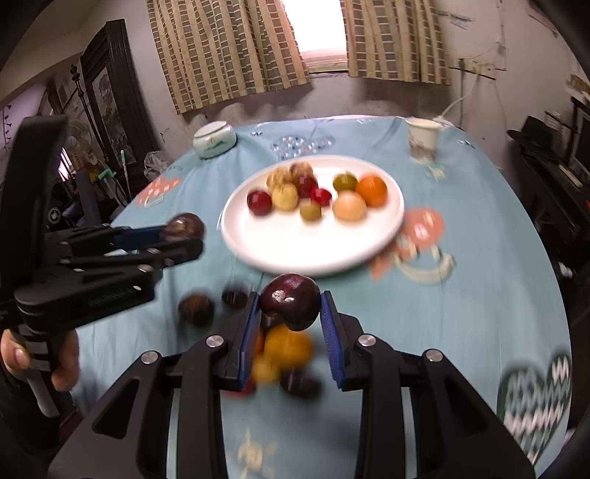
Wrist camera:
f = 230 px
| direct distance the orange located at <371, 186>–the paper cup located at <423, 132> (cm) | 18.9 |
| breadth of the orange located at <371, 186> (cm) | 4.7 |
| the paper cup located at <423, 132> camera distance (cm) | 32.9 |
